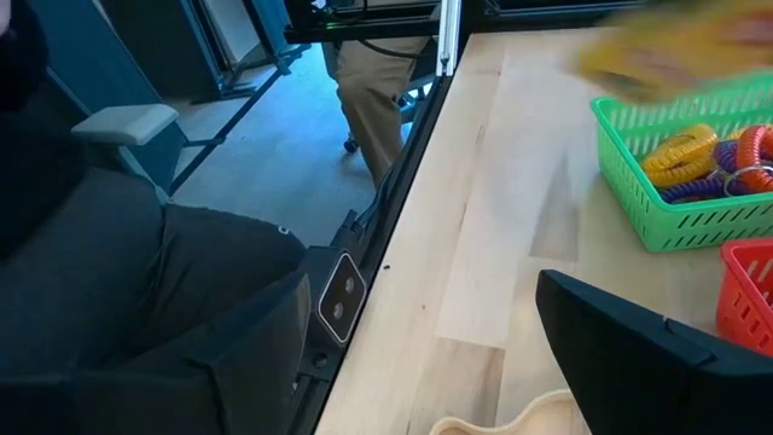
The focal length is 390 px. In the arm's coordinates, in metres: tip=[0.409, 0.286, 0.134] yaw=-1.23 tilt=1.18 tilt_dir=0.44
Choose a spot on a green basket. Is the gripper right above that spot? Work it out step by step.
Green basket: at (689, 169)
Where the gripper would land: below the picture
Offset right in the picture: about 0.161 m
Offset up in the picture: about 0.138 m
Picture right, in the arm's axes = (cos(yaw), sin(yaw)) = (cos(-1.23), sin(-1.23)) = (0.334, -0.942)
Picture up, in the arm's axes = (-sin(yaw), cos(yaw)) = (0.942, 0.334)
Move = offset right * picture right + offset up * picture up = 0.161 * (0.334, -0.942) + 0.138 * (0.942, 0.334) = (0.184, -0.106) m
New position = tip + move = (0.409, 0.286) + (0.184, -0.106) = (0.593, 0.180) m
Distance to move = sqrt(0.184^2 + (-0.106)^2) = 0.212 m
Lined up (within 0.02 m)? 0.212 >= 0.02, so no
